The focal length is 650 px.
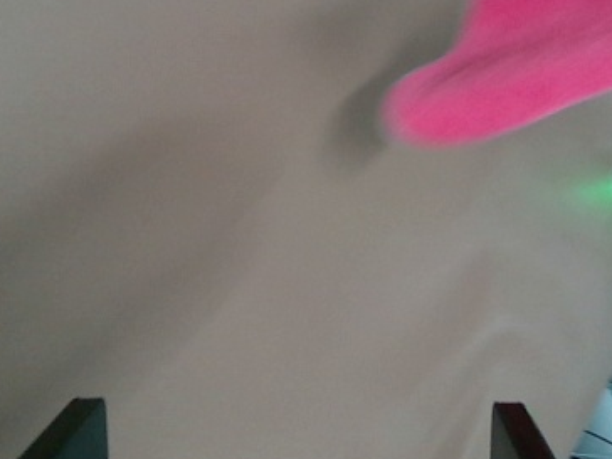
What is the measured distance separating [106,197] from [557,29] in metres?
0.331

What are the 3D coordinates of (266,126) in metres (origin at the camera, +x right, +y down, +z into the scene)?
(-0.032, -0.085, 0.537)

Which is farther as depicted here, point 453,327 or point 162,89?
point 453,327

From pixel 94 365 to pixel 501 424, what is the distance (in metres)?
0.380

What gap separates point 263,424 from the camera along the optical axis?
1.864 feet

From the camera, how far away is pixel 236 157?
0.522 meters

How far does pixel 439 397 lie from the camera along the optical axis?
72.3 cm

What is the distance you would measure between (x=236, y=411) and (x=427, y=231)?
0.270m

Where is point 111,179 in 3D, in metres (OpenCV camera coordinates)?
(-0.134, -0.036, 0.459)

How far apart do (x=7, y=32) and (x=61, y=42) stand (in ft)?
0.108

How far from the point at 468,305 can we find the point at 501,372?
0.385 ft

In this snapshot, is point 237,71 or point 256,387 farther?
point 256,387

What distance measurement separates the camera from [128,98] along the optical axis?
0.460 m

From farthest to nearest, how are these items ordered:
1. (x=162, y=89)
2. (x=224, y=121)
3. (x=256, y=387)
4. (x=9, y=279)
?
(x=256, y=387)
(x=224, y=121)
(x=162, y=89)
(x=9, y=279)

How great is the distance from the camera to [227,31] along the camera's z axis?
0.505 m

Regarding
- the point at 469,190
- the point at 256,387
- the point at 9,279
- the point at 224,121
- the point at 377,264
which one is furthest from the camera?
the point at 469,190

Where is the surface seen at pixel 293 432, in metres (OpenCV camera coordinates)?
(-0.010, 0.177, 0.592)

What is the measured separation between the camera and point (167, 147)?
0.484 m

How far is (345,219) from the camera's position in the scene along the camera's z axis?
0.606 metres

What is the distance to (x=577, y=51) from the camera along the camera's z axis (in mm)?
425

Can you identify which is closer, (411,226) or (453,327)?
(411,226)

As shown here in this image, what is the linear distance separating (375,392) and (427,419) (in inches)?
3.74

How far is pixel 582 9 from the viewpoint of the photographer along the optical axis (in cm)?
41.7
